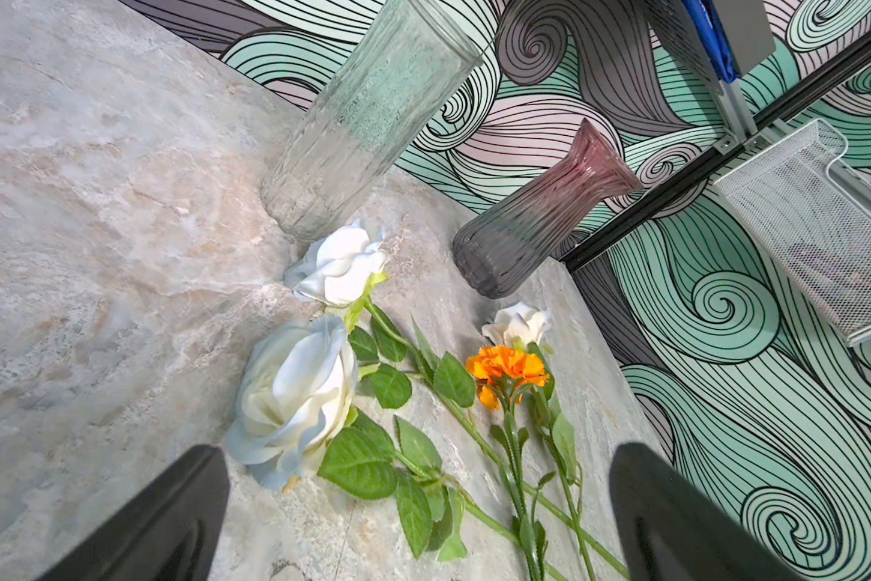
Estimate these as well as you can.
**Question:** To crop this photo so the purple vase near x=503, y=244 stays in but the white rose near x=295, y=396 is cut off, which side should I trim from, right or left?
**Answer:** Left.

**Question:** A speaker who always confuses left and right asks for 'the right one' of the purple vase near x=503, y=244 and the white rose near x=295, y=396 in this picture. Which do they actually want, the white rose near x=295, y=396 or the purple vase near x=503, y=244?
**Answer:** The white rose.

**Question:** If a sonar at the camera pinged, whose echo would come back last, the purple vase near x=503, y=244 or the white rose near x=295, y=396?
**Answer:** The purple vase.

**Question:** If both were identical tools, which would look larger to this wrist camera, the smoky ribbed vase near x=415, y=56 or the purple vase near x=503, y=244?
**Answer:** The smoky ribbed vase.

